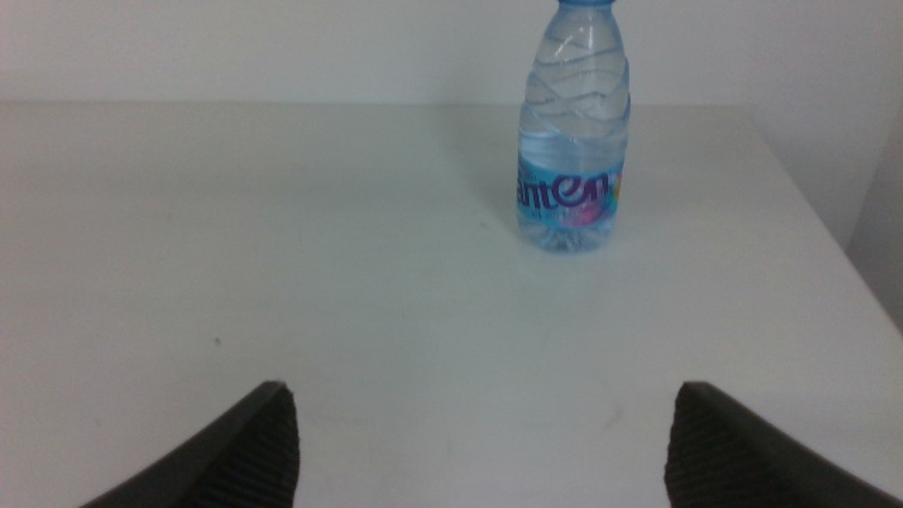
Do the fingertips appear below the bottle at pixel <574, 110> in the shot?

yes

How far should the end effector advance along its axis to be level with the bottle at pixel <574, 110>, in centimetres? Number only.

26.0

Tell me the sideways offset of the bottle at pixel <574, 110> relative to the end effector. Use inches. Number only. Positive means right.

2.4

